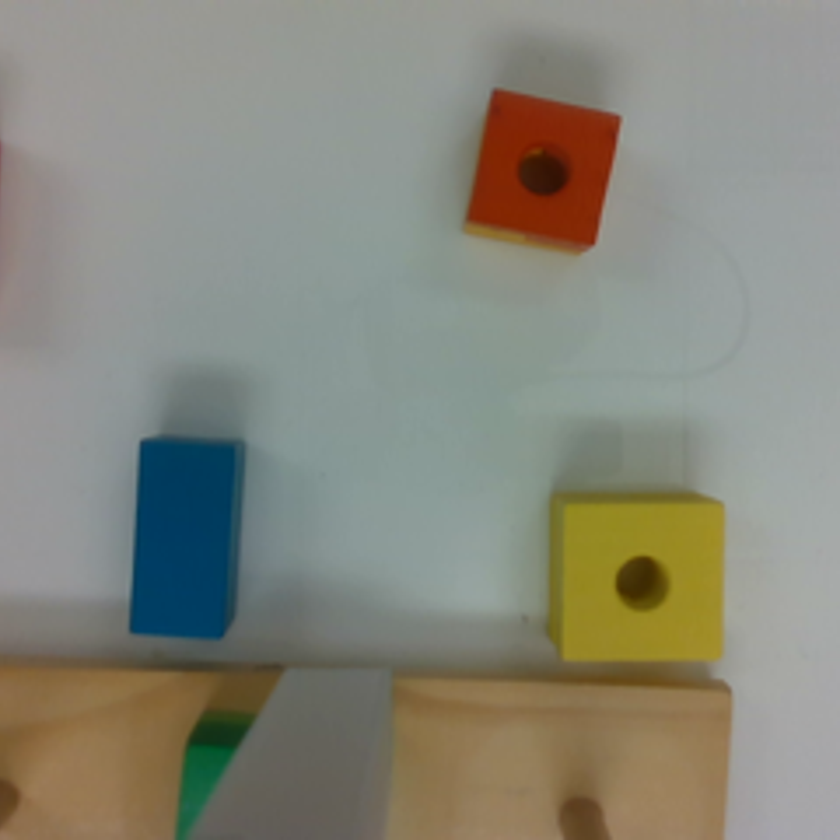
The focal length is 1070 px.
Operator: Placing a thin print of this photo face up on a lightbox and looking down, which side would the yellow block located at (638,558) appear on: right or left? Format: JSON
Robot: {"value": "right"}
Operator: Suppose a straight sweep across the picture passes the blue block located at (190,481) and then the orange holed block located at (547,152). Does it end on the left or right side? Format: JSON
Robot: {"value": "right"}
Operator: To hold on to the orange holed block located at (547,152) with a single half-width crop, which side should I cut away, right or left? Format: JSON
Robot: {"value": "left"}
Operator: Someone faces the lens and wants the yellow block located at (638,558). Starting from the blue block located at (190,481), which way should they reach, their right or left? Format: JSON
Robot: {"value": "left"}
